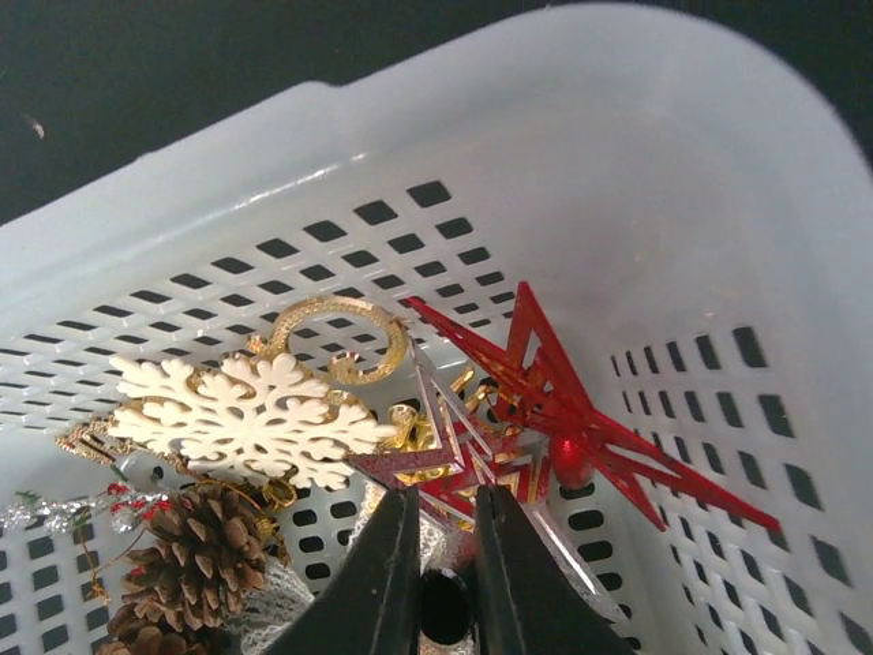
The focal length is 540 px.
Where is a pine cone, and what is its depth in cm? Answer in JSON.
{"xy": [193, 579], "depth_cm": 16.0}
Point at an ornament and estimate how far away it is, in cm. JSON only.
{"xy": [543, 399], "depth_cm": 12.2}
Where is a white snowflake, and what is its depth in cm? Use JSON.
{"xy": [253, 419], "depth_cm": 15.3}
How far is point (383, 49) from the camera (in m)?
0.195
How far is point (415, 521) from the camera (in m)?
0.079
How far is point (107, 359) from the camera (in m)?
0.135
